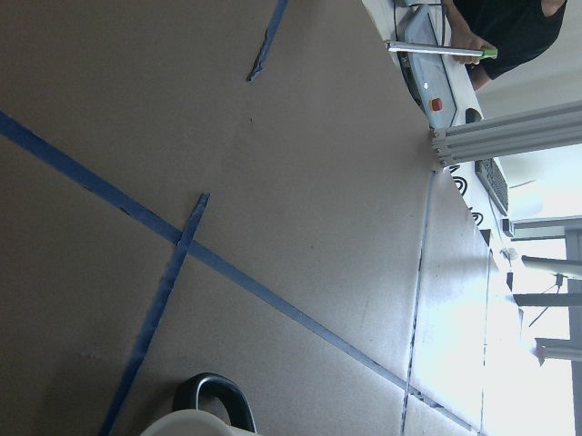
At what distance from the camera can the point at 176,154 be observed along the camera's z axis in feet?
0.915

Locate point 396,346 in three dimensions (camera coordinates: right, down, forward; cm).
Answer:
(13.2, 15.8, 52.5)

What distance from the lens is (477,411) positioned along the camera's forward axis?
78.2 cm

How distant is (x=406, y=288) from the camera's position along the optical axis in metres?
0.566

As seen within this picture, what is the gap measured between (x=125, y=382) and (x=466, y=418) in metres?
0.681

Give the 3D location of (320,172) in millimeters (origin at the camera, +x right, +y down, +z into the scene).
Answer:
(29, -47, 418)

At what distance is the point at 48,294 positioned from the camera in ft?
0.684

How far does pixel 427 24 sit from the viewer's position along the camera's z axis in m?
1.031

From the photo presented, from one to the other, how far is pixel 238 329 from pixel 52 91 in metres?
0.193

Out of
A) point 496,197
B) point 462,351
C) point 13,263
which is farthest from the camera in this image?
point 496,197

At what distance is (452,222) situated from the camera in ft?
2.461

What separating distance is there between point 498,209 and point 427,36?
80.7 centimetres

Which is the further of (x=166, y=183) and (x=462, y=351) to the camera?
(x=462, y=351)

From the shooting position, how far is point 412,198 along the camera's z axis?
60.8 cm

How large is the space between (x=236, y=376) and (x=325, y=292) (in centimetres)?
13.1

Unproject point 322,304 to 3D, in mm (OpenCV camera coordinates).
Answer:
(30, 81, 402)

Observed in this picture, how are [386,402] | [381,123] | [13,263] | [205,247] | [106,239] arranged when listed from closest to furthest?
[13,263], [106,239], [205,247], [386,402], [381,123]

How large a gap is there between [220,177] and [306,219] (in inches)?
4.38

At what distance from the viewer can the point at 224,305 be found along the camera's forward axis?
301 mm

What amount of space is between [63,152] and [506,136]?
1.986 ft

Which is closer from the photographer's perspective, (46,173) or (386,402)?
(46,173)

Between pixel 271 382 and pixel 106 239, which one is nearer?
pixel 106 239

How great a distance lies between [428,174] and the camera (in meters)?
0.673
